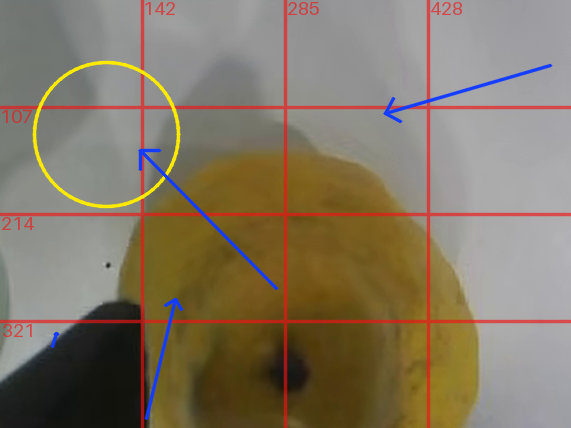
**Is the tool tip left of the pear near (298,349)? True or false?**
false

